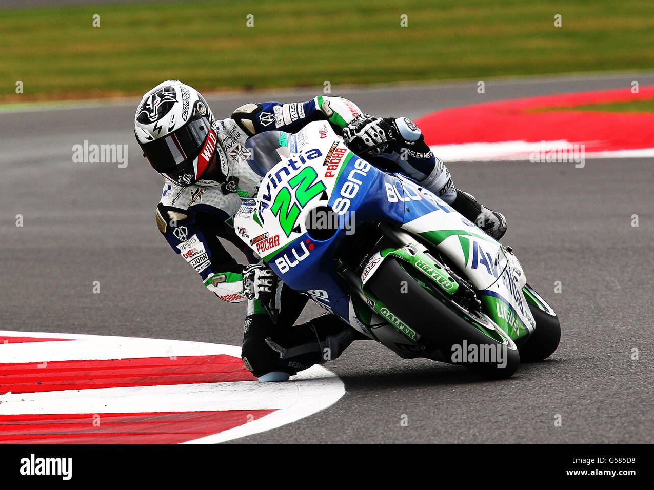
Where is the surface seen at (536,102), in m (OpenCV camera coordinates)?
(3.70, -2.52, 33.90)

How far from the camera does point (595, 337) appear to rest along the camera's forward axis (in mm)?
10718

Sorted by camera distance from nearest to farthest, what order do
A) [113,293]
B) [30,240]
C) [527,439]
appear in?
[527,439] → [113,293] → [30,240]

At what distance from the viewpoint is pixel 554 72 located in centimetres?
4928

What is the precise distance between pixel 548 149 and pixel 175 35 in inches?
1427

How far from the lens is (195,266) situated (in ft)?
32.0

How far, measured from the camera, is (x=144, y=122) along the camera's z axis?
9.23 meters

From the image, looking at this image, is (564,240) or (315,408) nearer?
(315,408)

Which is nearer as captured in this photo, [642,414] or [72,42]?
[642,414]

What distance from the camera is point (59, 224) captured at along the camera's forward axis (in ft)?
68.6

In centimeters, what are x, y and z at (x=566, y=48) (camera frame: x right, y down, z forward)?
(680, -558, 5456)

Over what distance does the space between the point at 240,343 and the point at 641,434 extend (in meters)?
4.92

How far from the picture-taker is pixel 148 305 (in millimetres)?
14008

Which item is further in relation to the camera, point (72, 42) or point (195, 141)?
point (72, 42)

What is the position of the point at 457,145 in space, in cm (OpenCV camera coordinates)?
(180, -138, 2661)

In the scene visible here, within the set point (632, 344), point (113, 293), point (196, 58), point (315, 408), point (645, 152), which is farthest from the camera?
point (196, 58)

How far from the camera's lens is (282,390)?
368 inches

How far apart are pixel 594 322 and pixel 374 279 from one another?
3.68 m

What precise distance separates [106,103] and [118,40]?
16.1 m

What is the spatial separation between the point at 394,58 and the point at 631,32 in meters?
8.19

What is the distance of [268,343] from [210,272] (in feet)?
1.66

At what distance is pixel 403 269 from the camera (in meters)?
8.12

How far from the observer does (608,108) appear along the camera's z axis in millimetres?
30467
